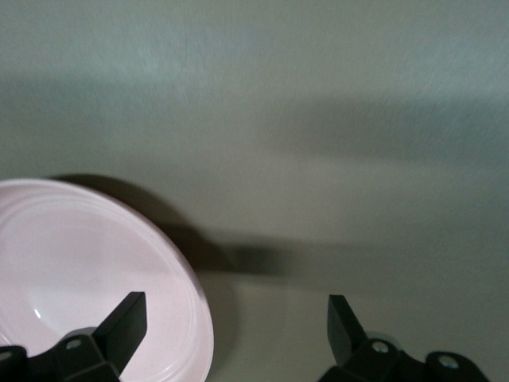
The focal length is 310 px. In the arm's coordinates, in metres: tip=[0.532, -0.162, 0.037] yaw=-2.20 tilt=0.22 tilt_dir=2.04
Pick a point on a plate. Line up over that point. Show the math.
Plate: pixel (78, 250)
Going straight down, the gripper lands at: (247, 271)
Offset right in the picture ≈ -0.116 m
Offset up in the picture ≈ 0.013 m
Picture right, in the arm's axes = (cos(yaw), sin(yaw)) = (cos(-2.20), sin(-2.20)) = (-0.589, -0.808)
Picture up, in the arm's axes = (-sin(yaw), cos(yaw)) = (0.808, -0.589)
Move = offset right × picture right + offset up × picture up = -0.116 × (-0.589, -0.808) + 0.013 × (0.808, -0.589) = (0.079, 0.086) m
New position = tip + move = (0.532, -0.162) + (0.079, 0.086) = (0.611, -0.076) m
Length of the move = √(0.079² + 0.086²) = 0.117 m
Lined up to begin with (within 0.02 m)? 0.117 ≥ 0.02, so no
